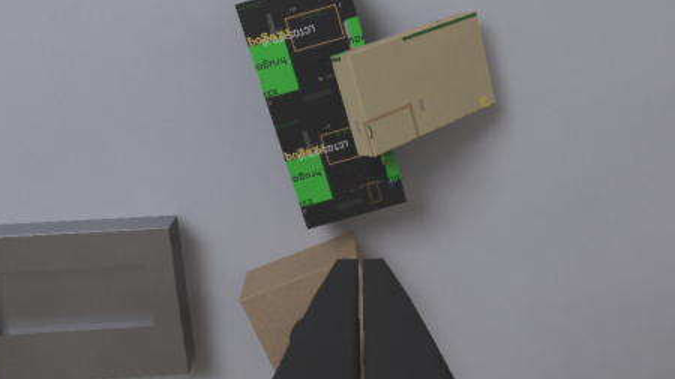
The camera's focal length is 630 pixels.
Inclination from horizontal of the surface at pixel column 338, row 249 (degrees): 90
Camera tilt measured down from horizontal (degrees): 73
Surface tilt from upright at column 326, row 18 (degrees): 90
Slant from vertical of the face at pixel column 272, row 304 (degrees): 90
